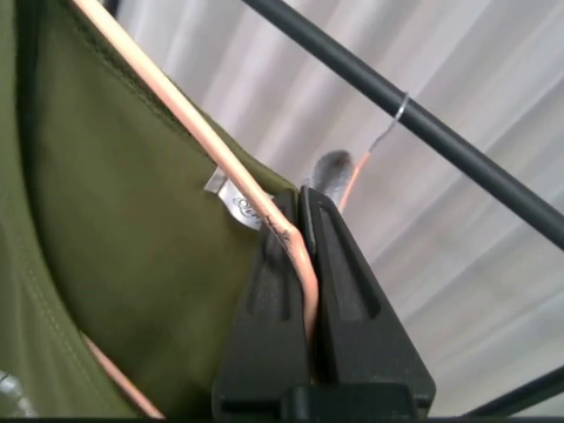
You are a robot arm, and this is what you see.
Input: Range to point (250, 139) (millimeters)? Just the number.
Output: 1174
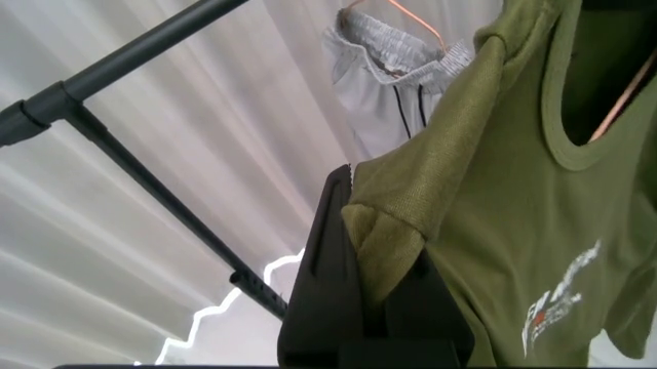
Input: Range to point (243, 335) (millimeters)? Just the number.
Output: 1389
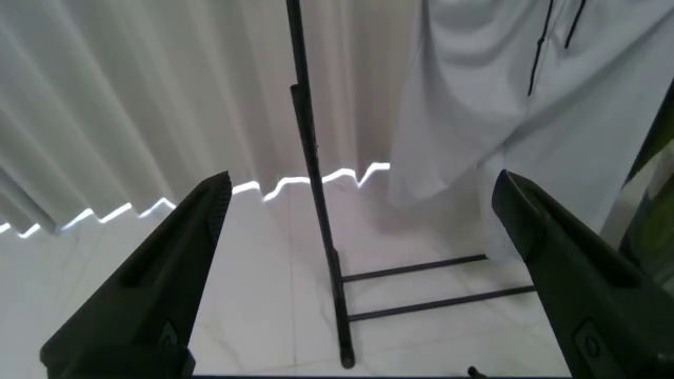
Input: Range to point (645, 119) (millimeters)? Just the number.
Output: 527
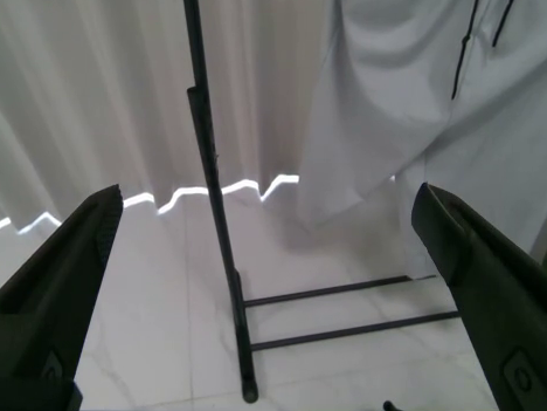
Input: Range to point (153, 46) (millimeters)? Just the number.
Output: 1120
